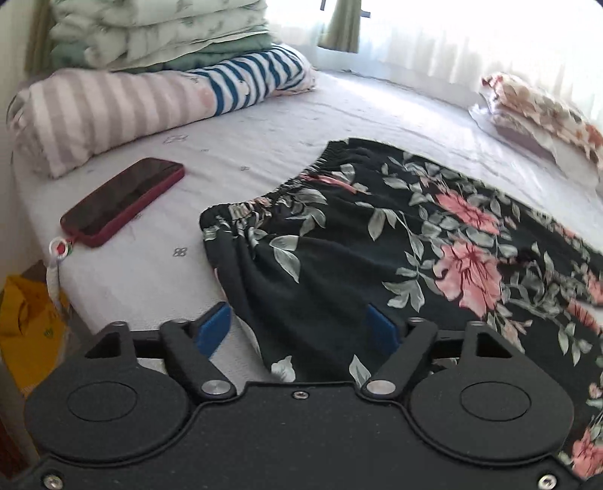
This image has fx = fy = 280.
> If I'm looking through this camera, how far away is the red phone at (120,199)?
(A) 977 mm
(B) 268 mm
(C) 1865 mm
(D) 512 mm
B
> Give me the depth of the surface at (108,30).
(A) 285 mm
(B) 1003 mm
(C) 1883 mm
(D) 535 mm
A
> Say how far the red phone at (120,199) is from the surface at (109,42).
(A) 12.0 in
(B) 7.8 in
A
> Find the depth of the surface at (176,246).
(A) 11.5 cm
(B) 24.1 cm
B
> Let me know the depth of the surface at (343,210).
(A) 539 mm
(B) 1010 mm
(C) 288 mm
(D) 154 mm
C
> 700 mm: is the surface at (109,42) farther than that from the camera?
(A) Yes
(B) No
B
